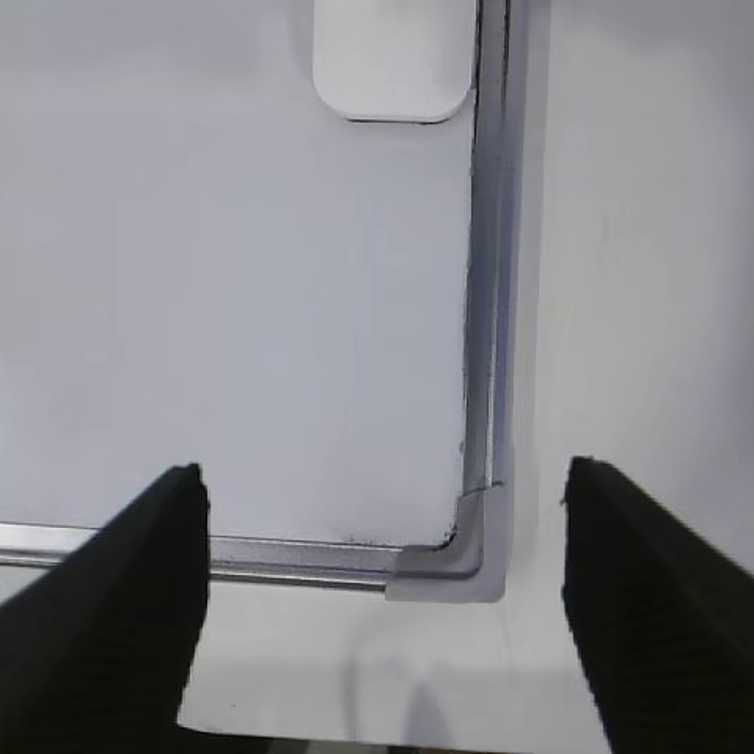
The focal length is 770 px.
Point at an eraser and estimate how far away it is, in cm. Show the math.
Location: (396, 63)
Edges: (313, 62), (473, 62)
Size in pixels = 473 − 313 = 160 px
Physical size ≈ 6.6 cm
Depth = focal length × physical size / size in pixels = 770 × 6.6 / 160 = 31.8 cm
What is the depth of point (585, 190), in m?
0.322
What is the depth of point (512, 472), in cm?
32.5
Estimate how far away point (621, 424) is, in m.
0.321
